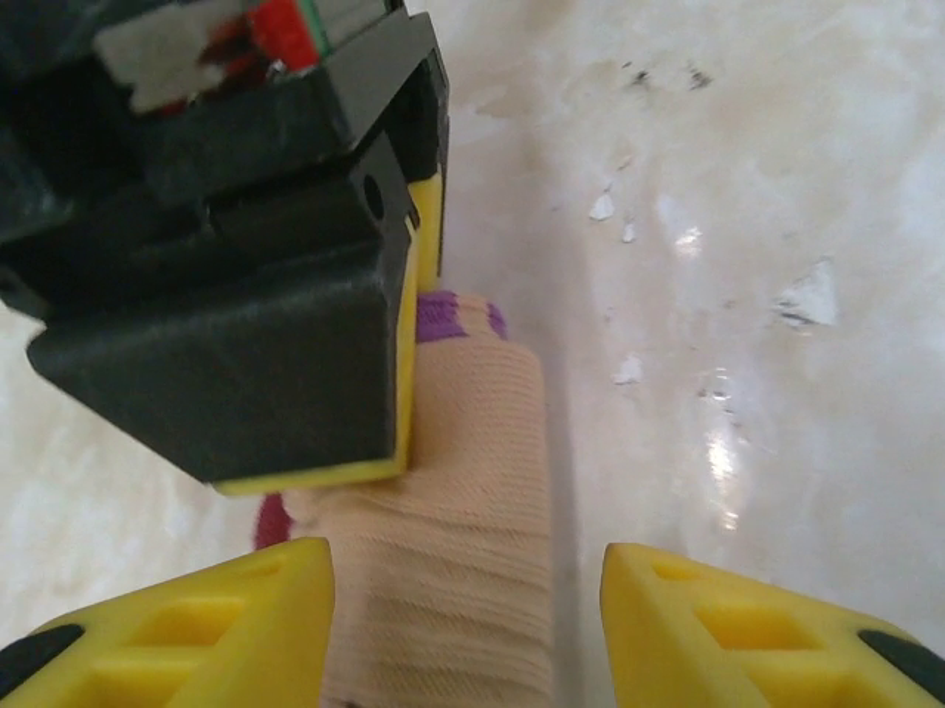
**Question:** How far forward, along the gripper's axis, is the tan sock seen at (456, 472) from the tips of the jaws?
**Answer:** 0.023 m.

